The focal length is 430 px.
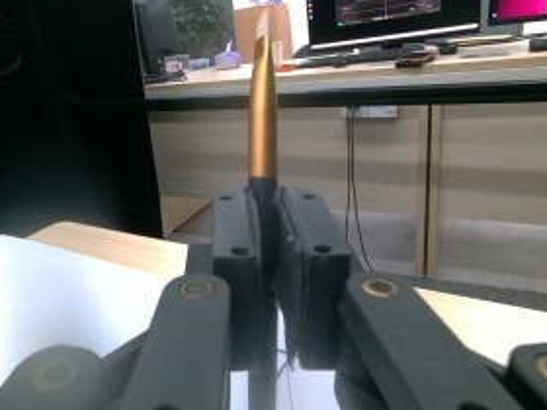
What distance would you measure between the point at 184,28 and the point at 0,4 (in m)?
1.351

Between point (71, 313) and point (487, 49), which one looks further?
point (487, 49)

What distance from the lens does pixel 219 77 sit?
1778 mm

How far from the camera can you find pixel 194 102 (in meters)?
1.257

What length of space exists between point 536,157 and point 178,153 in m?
1.296

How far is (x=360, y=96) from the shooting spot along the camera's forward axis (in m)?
1.033

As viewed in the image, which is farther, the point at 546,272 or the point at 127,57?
the point at 546,272

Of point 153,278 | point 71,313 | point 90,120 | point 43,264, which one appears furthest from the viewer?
point 90,120

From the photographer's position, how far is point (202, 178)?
72.91 inches

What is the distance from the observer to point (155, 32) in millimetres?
2078

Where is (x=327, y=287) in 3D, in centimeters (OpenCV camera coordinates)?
(1.0, 1.5, 7.9)

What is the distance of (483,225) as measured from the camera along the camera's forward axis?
156.5cm

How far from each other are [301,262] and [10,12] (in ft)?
5.616

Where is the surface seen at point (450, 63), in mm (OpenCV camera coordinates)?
(486, -394, 1225)

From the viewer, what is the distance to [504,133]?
129.9 centimetres

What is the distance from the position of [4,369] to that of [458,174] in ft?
4.425

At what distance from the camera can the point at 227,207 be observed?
9.7 cm
